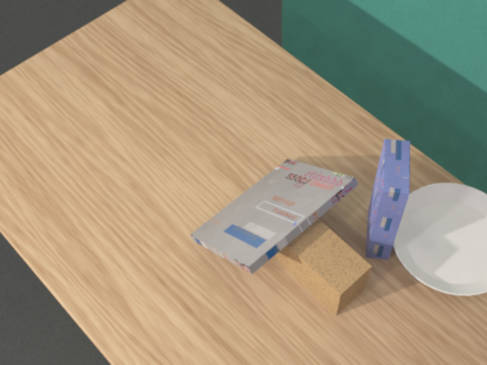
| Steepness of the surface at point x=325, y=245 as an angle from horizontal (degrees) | 0° |
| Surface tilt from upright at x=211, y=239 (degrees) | 55° |
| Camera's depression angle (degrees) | 57° |
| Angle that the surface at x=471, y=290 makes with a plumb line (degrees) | 56° |
